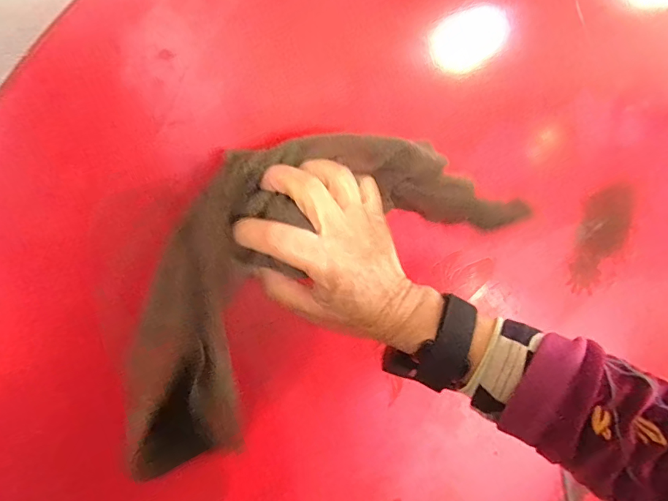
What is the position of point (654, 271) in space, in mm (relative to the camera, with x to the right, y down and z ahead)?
(779, 51, 1061)

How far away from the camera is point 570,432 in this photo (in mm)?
273

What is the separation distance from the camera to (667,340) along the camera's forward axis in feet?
3.51

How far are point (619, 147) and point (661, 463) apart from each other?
3.589ft

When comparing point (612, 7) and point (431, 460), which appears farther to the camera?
point (612, 7)

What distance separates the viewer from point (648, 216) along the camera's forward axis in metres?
1.06

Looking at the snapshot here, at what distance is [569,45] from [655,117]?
256 mm

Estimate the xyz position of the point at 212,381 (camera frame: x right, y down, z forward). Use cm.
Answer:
(-7.6, 8.2, 27.2)

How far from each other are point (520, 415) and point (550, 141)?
46.75 inches

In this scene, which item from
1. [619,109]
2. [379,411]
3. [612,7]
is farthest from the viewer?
[619,109]

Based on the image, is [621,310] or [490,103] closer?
[621,310]

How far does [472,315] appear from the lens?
30.2cm

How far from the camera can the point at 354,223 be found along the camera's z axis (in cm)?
28.6

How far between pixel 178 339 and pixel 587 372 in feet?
0.83

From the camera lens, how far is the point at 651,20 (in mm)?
844

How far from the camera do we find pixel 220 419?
0.27 meters

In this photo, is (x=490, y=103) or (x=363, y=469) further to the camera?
(x=490, y=103)

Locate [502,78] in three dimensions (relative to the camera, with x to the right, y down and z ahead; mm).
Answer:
(478, -487, 1237)

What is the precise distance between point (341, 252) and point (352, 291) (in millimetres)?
27

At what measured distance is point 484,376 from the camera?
0.28 metres

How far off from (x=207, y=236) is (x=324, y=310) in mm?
89

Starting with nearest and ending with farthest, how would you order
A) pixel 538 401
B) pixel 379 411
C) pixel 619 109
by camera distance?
pixel 538 401, pixel 379 411, pixel 619 109

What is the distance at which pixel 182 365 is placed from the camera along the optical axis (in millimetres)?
259
